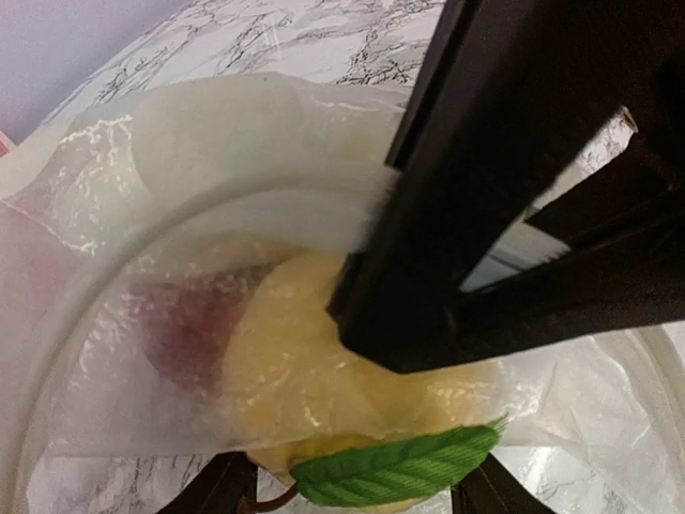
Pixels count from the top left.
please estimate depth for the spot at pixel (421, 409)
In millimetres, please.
73 millimetres

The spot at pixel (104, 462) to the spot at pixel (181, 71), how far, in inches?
13.6 inches

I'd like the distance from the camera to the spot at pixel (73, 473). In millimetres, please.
140 millimetres

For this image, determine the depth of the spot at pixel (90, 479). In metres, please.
0.139 metres

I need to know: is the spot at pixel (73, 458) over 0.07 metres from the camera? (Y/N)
Y

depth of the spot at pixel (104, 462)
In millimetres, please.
144 millimetres

